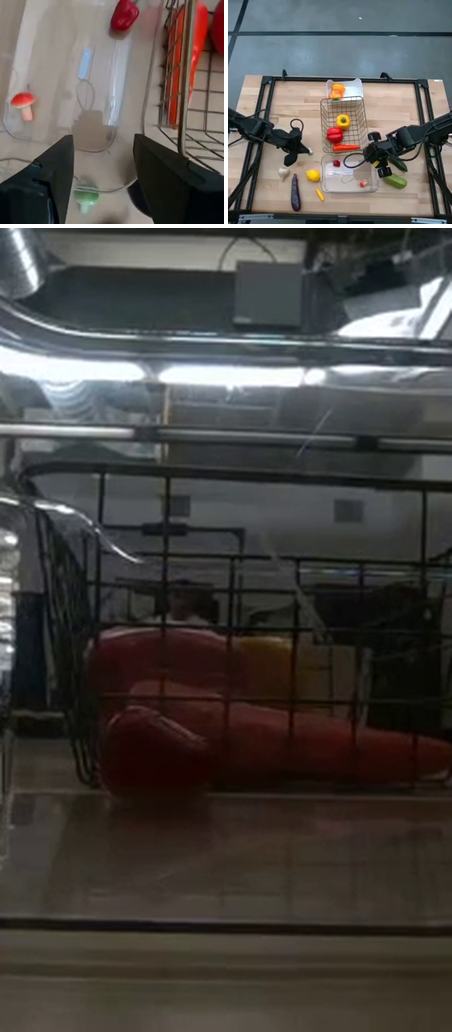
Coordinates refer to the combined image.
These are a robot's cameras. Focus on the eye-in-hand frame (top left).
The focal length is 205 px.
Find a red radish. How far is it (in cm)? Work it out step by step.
Position in the image: (124, 15)
Endpoints: (113, 11), (135, 20)
Span in the image = √((135 − 113)² + (20 − 11)²) = 24 px
Physical span ≈ 2.8 cm
Depth = focal length × physical span ÷ span in the image = 205 × 2.8 ÷ 24 = 23.9 cm
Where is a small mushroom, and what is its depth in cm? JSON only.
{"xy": [23, 102], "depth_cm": 23.2}
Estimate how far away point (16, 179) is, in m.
0.062
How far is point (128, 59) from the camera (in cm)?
25.9
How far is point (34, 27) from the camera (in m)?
0.265
